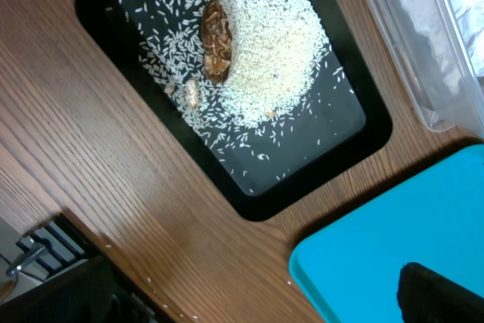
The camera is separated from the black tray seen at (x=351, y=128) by 13.3 inches.
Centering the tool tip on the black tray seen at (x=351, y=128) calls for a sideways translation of 4.2 inches to the right.
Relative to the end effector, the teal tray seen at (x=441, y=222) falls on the right.
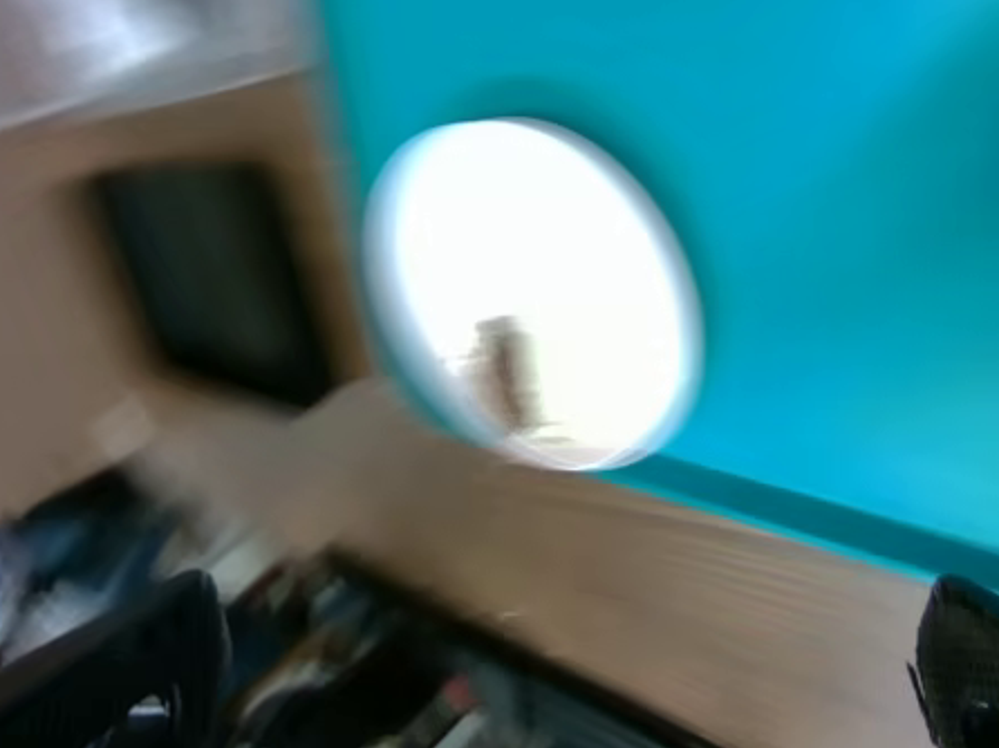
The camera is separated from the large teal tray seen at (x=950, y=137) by 9.6 inches.
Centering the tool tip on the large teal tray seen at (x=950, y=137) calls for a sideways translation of 5.0 inches to the right.
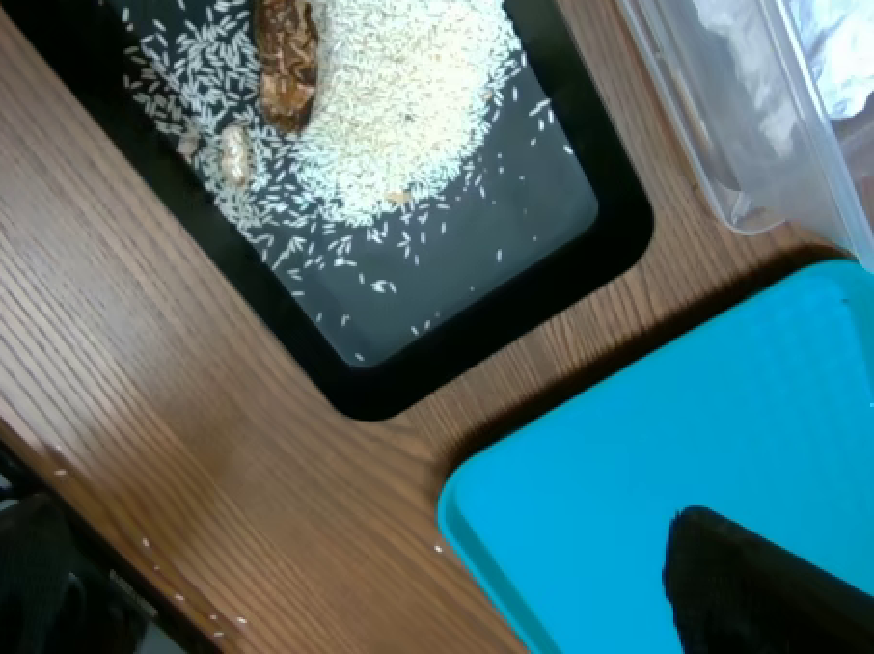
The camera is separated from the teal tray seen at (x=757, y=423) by 16.1 inches.
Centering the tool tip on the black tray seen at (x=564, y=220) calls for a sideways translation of 4.1 inches to the right.
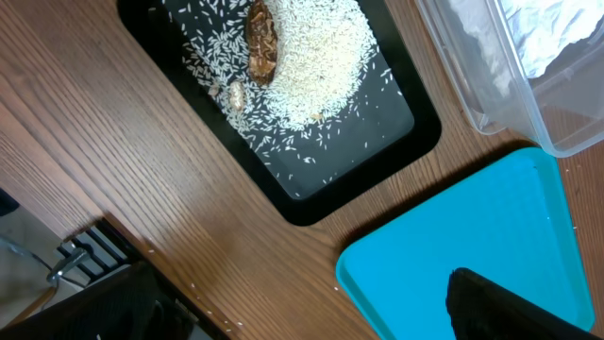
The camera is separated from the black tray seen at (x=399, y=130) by 13.3 inches.
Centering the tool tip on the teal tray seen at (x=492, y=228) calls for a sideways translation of 10.0 inches to the right.
